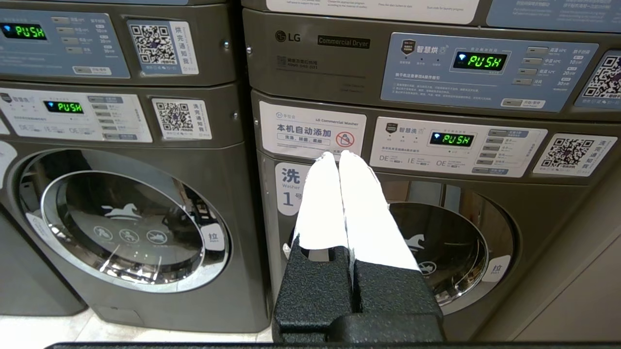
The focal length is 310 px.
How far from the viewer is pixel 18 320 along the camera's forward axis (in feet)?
4.100

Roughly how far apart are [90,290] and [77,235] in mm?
290

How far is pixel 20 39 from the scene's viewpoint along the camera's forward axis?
52.8 cm

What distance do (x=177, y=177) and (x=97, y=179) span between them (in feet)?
0.693

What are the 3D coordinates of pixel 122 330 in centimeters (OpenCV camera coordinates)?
(-74.1, 61.5, 122.3)

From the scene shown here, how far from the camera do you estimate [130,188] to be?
2.515ft

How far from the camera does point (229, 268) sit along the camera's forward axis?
94.2 cm

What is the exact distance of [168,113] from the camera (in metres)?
0.614

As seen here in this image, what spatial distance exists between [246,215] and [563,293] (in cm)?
89.1

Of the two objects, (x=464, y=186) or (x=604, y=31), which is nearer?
(x=604, y=31)

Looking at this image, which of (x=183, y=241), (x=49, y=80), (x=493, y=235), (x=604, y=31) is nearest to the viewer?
(x=604, y=31)

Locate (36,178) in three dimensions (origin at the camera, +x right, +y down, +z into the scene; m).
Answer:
(-0.663, 0.012, 0.753)

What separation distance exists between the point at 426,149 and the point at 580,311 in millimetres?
745

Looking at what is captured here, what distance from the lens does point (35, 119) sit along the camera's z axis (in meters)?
0.631

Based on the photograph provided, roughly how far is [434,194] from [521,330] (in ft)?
2.329

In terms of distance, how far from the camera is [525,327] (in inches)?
38.66

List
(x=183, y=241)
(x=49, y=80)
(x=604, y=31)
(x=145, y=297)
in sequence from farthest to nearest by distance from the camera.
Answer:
(x=145, y=297) > (x=183, y=241) > (x=49, y=80) > (x=604, y=31)

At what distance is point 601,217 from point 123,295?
137.0 centimetres

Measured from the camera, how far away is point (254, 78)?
1.832 feet

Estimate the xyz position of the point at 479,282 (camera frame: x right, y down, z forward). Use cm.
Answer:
(44.7, 29.0, 83.7)

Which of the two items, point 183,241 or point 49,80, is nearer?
point 49,80

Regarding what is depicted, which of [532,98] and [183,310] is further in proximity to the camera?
[183,310]

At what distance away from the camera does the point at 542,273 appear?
2.833ft
